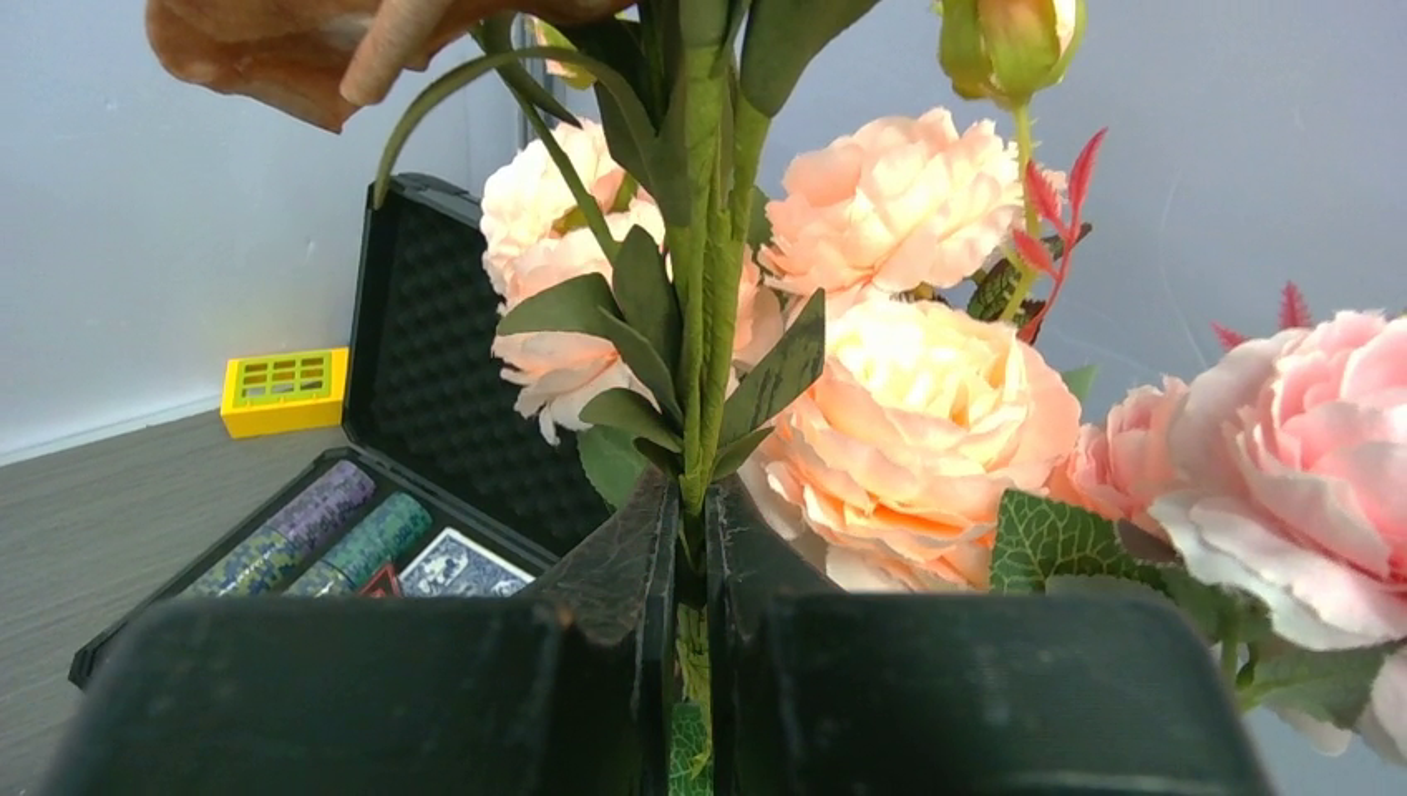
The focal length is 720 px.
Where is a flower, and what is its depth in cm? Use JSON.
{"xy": [934, 418], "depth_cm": 12.4}
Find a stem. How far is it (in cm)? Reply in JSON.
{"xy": [1017, 108], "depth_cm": 14.3}
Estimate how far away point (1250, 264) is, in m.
0.235
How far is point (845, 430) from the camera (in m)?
0.133
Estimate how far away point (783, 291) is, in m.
0.174
